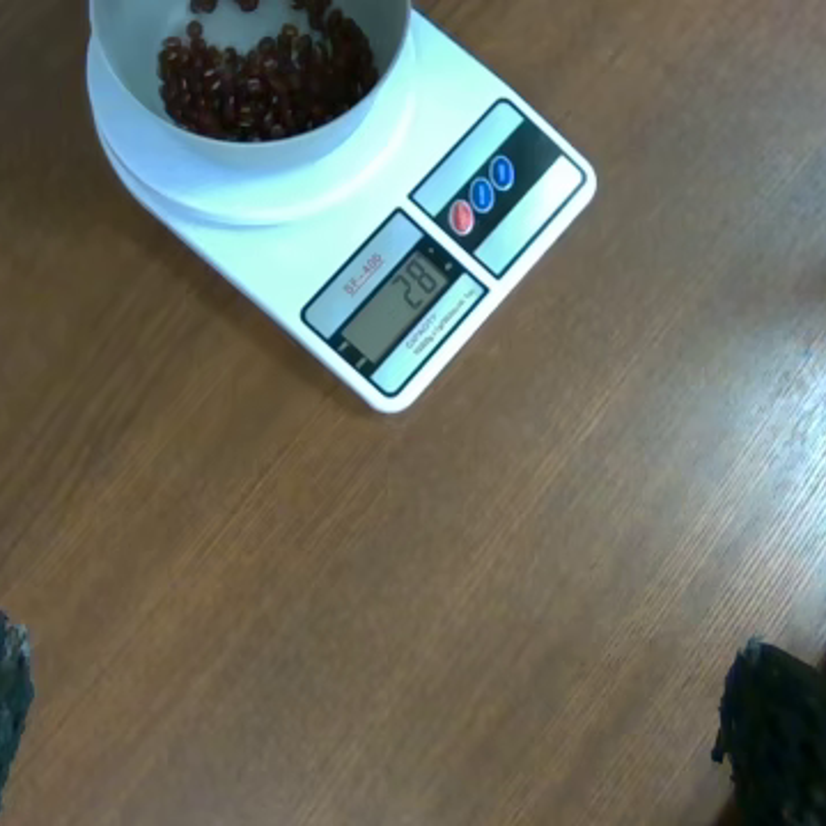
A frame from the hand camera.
How far apart are the jaw tips and the display @ (416, 285)? -> 25.4 cm
How far should you strafe to line up with the scale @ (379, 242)? -> 0.4 cm left
If we only count the gripper's forward direction, how far is the scale from the fingertips? -> 26.0 cm
